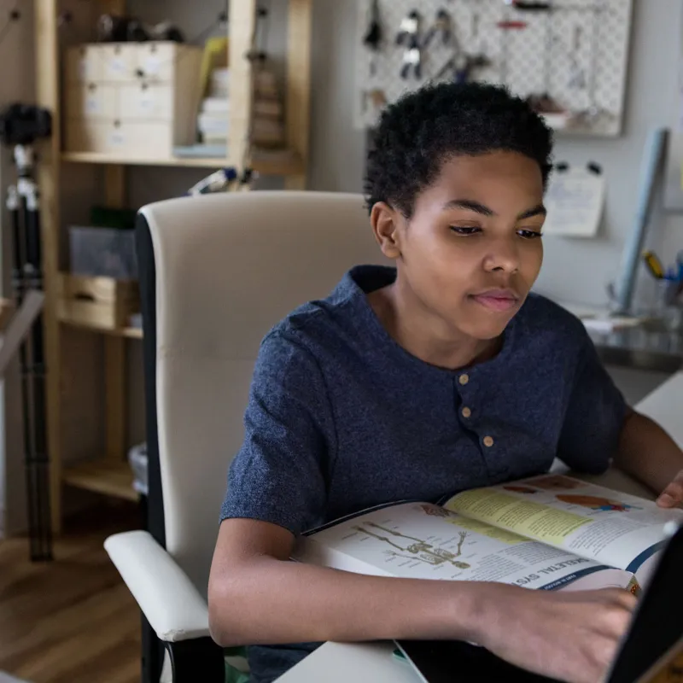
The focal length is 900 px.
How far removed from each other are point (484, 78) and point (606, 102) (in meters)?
0.30

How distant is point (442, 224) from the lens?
37.3 inches

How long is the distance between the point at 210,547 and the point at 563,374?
0.50 m

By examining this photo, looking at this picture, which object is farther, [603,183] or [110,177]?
[110,177]

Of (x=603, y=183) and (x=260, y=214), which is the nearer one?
(x=260, y=214)

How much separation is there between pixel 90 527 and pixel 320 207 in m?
1.88

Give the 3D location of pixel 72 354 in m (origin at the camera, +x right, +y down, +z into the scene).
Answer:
(-0.86, 0.04, 2.86)

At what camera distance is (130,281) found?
2.58 metres

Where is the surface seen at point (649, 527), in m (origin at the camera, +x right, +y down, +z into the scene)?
(0.30, 0.18, 0.88)

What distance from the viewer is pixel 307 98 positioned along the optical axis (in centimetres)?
242

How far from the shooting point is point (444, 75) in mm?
2230

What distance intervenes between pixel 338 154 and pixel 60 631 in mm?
1426

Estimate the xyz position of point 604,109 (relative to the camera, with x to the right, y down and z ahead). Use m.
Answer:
(0.61, -0.54, 2.08)

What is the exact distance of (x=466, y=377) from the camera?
3.42ft

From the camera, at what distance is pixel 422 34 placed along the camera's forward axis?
2.24 meters

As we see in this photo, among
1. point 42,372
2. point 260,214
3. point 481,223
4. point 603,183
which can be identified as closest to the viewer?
point 481,223

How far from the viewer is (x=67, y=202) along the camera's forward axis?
9.11 feet

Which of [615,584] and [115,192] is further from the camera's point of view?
[115,192]

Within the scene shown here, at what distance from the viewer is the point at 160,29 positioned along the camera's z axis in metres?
2.51

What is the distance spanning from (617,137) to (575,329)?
108 cm

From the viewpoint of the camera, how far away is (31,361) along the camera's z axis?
262 cm

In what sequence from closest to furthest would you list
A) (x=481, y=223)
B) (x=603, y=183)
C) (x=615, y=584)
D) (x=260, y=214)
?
(x=615, y=584)
(x=481, y=223)
(x=260, y=214)
(x=603, y=183)

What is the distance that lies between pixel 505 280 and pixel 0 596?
1.91m
